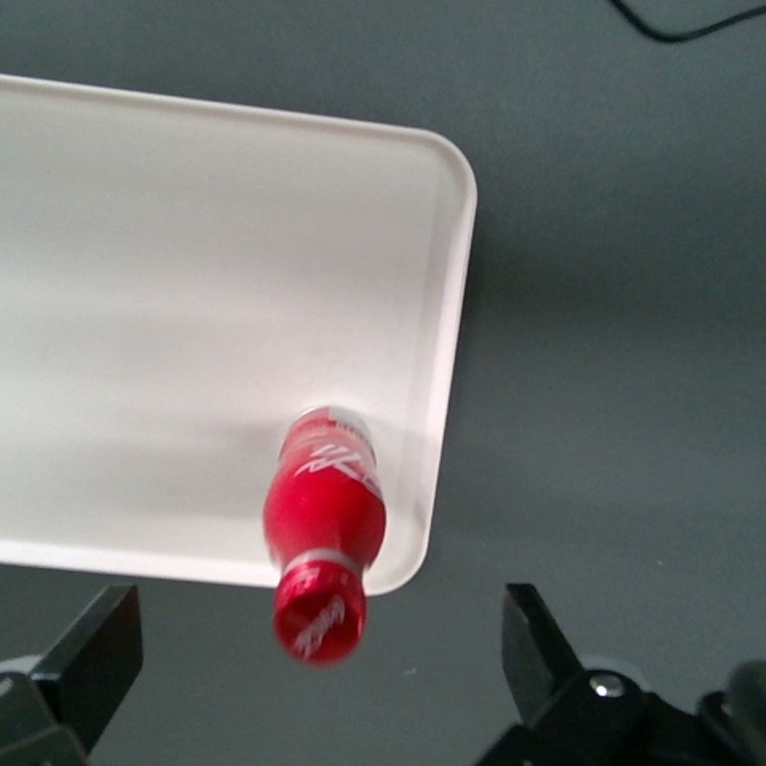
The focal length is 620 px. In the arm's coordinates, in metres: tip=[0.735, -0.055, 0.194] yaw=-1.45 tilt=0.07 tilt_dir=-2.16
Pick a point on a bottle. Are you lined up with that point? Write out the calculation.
Bottle: at (323, 533)
Where the gripper would land: (316, 552)
Error right in the image ≈ 0.002 m
Error up in the image ≈ 0.000 m
Image right, in the arm's axes = (cos(yaw), sin(yaw)) = (cos(-1.45), sin(-1.45)) = (0.121, -0.993)
Image up, in the arm's axes = (-sin(yaw), cos(yaw)) = (0.993, 0.121)
Move = error right × image right + error up × image up = 0.002 × (0.121, -0.993) + 0.000 × (0.993, 0.121) = (0.000, -0.002) m
Target = tip + move = (0.735, -0.055) + (0.000, -0.002) = (0.735, -0.057) m
Distance to move = √(0.000² + (-0.002)²) = 0.002 m
Lined up (within 0.02 m)? 0.002 < 0.02, so yes
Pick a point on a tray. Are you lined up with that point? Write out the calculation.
Tray: at (77, 319)
Where the gripper would land: (316, 552)
Error right in the image ≈ -0.127 m
Error up in the image ≈ 0.059 m
Image right, in the arm's axes = (cos(yaw), sin(yaw)) = (cos(-1.45), sin(-1.45)) = (0.121, -0.993)
Image up, in the arm's axes = (-sin(yaw), cos(yaw)) = (0.993, 0.121)
Move = error right × image right + error up × image up = -0.127 × (0.121, -0.993) + 0.059 × (0.993, 0.121) = (0.043, 0.133) m
Target = tip + move = (0.735, -0.055) + (0.043, 0.133) = (0.778, 0.078) m
Distance to move = √(0.043² + 0.133²) = 0.140 m
Lined up (within 0.02 m)? 0.140 ≥ 0.02, so no
